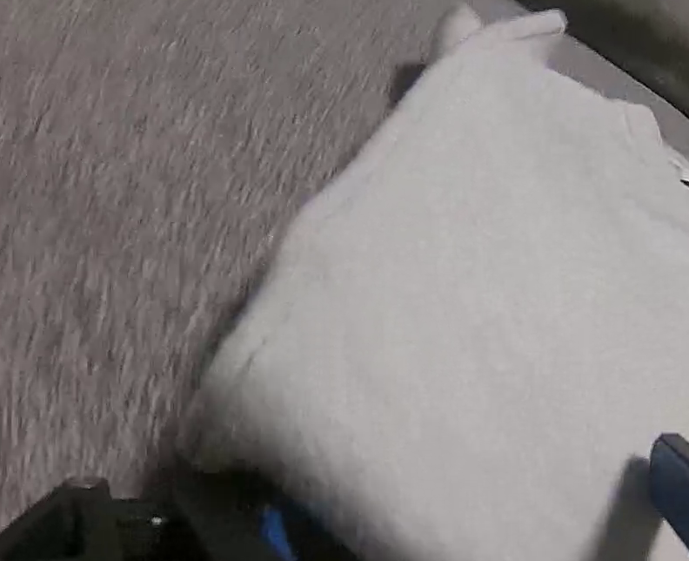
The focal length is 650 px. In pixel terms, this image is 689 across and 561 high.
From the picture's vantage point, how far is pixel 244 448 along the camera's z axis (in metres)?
0.127

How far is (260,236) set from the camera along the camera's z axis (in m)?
0.213

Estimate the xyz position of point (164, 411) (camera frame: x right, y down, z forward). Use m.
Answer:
(-0.046, 0.032, 0.156)

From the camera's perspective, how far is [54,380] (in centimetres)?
14.8

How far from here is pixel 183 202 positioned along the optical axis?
0.209m

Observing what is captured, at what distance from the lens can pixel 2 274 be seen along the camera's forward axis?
160mm

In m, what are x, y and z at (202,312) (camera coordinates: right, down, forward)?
(-0.041, 0.009, 0.182)

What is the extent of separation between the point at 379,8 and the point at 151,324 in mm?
313

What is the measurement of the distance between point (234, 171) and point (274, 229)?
30 millimetres

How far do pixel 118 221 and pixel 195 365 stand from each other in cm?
5.4

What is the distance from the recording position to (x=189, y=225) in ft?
0.667

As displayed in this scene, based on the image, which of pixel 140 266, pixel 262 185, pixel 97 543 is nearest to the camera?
pixel 97 543

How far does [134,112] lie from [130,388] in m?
0.115

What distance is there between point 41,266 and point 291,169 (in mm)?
107

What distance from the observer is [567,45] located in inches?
22.40

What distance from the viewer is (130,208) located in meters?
0.196

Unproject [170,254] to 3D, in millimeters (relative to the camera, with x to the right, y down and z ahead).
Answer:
(-53, -8, 192)

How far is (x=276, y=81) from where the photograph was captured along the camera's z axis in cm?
28.5

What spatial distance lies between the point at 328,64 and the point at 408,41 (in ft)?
0.305

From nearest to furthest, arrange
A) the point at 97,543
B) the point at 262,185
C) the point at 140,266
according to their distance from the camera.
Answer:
1. the point at 97,543
2. the point at 140,266
3. the point at 262,185

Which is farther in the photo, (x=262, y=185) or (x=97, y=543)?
(x=262, y=185)
